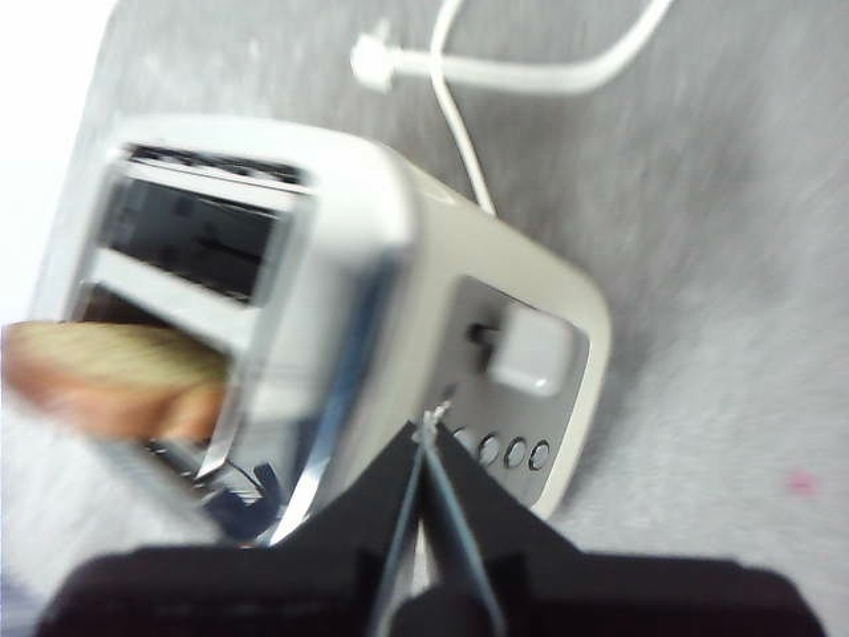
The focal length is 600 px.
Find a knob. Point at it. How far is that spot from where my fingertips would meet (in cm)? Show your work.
Where the fingertips would meet: at (434, 432), depth ≈ 13.4 cm
Knob: at (531, 352), depth ≈ 19.4 cm
Ahead = object depth - fingertip depth = 19.4 - 13.4 = 6.0 cm
Right of the fingertips ≈ 3.1 cm
Down from the fingertips ≈ -1.4 cm
Straight-line distance = sqrt(ahead^2 + right^2 + down^2) = sqrt(6.0^2 + 3.1^2 + (-1.4)^2) = 6.9 cm
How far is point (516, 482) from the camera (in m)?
0.256
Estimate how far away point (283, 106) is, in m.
0.563
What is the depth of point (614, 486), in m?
0.304
